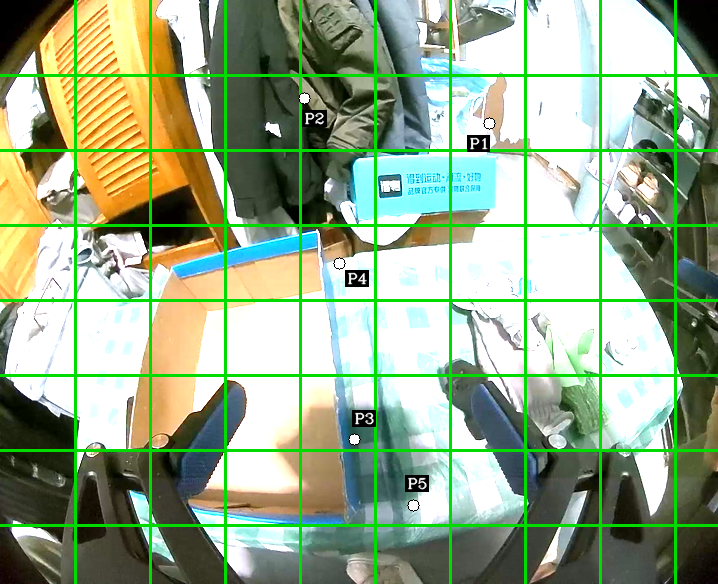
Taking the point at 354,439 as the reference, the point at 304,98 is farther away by 8 in.
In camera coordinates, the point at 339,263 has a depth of 17 in.
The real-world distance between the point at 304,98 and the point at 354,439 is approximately 25 in.
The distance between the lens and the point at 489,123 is 52 in.
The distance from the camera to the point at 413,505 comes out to 9 in.
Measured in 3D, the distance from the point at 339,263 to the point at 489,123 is 65 in.
